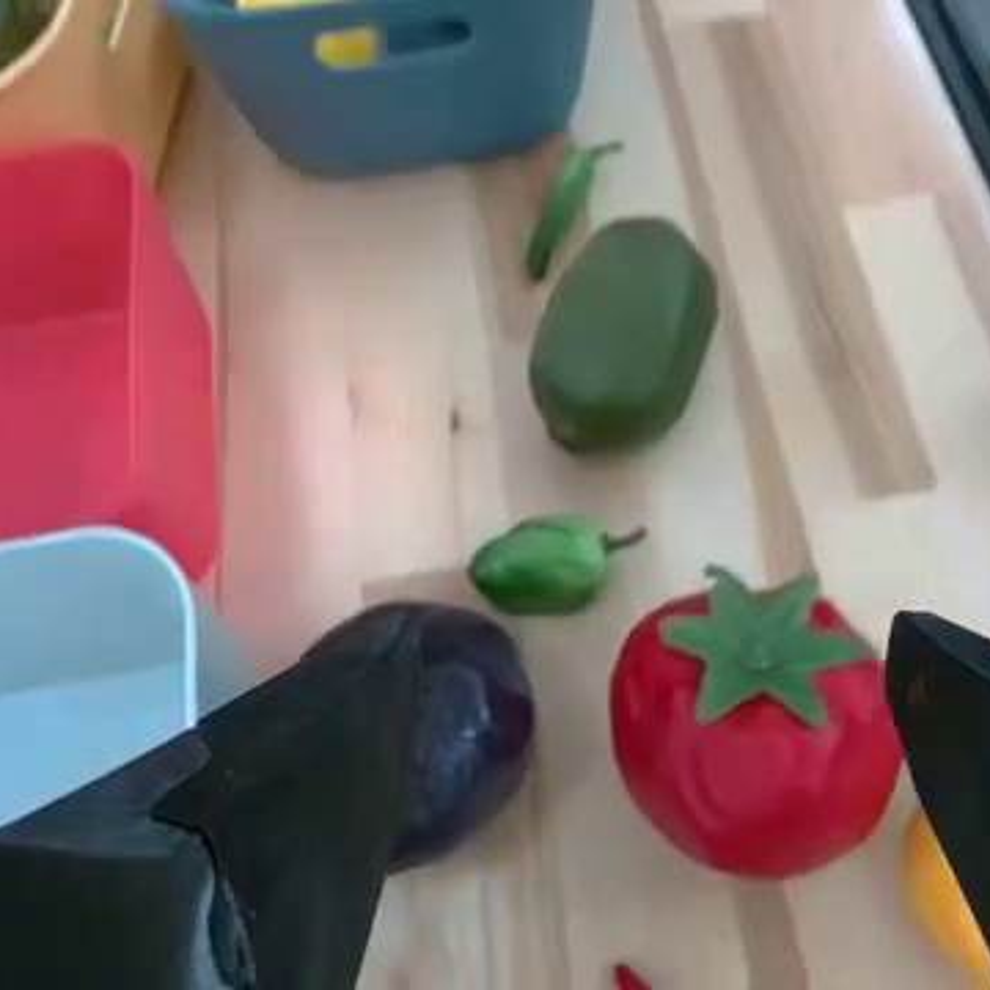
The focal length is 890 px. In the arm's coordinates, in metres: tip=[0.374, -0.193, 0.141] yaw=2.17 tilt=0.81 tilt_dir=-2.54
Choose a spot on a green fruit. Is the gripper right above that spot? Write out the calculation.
Green fruit: at (622, 331)
Where the gripper would land: (622, 795)
Offset right in the picture: about 0.003 m
Offset up in the picture: about 0.121 m
Picture right, in the arm's axes = (cos(yaw), sin(yaw)) = (cos(2.17), sin(2.17)) = (-0.564, 0.826)
Picture up, in the arm's axes = (-sin(yaw), cos(yaw)) = (-0.826, -0.564)
Move = offset right * picture right + offset up * picture up = 0.003 * (-0.564, 0.826) + 0.121 * (-0.826, -0.564) = (-0.102, -0.066) m
Target = tip + move = (0.374, -0.193) + (-0.102, -0.066) = (0.272, -0.259) m
Distance to move = sqrt((-0.102)^2 + (-0.066)^2) = 0.121 m
Lined up (within 0.02 m)? 0.121 >= 0.02, so no
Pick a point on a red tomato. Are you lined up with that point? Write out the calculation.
Red tomato: at (752, 721)
Where the gripper would land: (622, 795)
Offset right in the picture: about 0.026 m
Offset up in the picture: about 0.010 m
Picture right, in the arm's axes = (cos(yaw), sin(yaw)) = (cos(2.17), sin(2.17)) = (-0.564, 0.826)
Picture up, in the arm's axes = (-sin(yaw), cos(yaw)) = (-0.826, -0.564)
Move = offset right * picture right + offset up * picture up = 0.026 * (-0.564, 0.826) + 0.010 * (-0.826, -0.564) = (-0.023, 0.016) m
Target = tip + move = (0.374, -0.193) + (-0.023, 0.016) = (0.351, -0.177) m
Distance to move = sqrt((-0.023)^2 + 0.016^2) = 0.028 m
Lined up (within 0.02 m)? 0.028 >= 0.02, so no
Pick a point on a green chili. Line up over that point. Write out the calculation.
Green chili: at (565, 207)
Where the gripper would land: (622, 795)
Offset right in the picture: about -0.014 m
Offset up in the picture: about 0.200 m
Picture right, in the arm's axes = (cos(yaw), sin(yaw)) = (cos(2.17), sin(2.17)) = (-0.564, 0.826)
Picture up, in the arm's axes = (-sin(yaw), cos(yaw)) = (-0.826, -0.564)
Move = offset right * picture right + offset up * picture up = -0.014 * (-0.564, 0.826) + 0.200 * (-0.826, -0.564) = (-0.157, -0.124) m
Target = tip + move = (0.374, -0.193) + (-0.157, -0.124) = (0.217, -0.317) m
Distance to move = sqrt((-0.157)^2 + (-0.124)^2) = 0.200 m
Lined up before moving (within 0.02 m)? 0.200 >= 0.02, so no
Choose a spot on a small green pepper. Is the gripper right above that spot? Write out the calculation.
Small green pepper: at (551, 562)
Where the gripper would land: (622, 795)
Offset right in the picture: about -0.018 m
Offset up in the picture: about 0.064 m
Picture right, in the arm's axes = (cos(yaw), sin(yaw)) = (cos(2.17), sin(2.17)) = (-0.564, 0.826)
Picture up, in the arm's axes = (-sin(yaw), cos(yaw)) = (-0.826, -0.564)
Move = offset right * picture right + offset up * picture up = -0.018 * (-0.564, 0.826) + 0.064 * (-0.826, -0.564) = (-0.043, -0.051) m
Target = tip + move = (0.374, -0.193) + (-0.043, -0.051) = (0.331, -0.244) m
Distance to move = sqrt((-0.043)^2 + (-0.051)^2) = 0.067 m
Lined up (within 0.02 m)? 0.067 >= 0.02, so no
